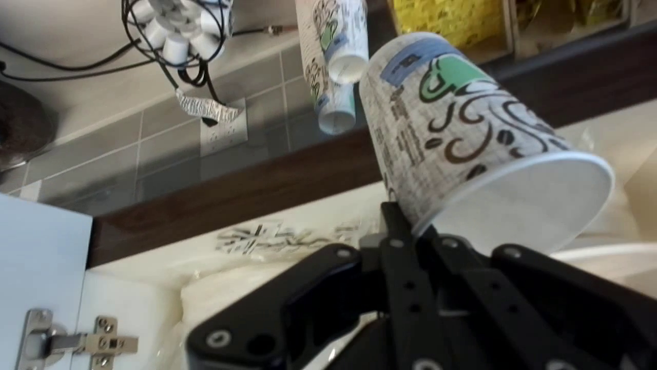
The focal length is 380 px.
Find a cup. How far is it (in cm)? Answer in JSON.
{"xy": [486, 179], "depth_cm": 12.6}
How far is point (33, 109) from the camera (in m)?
1.030
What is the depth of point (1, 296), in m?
0.316
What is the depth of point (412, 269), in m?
0.105
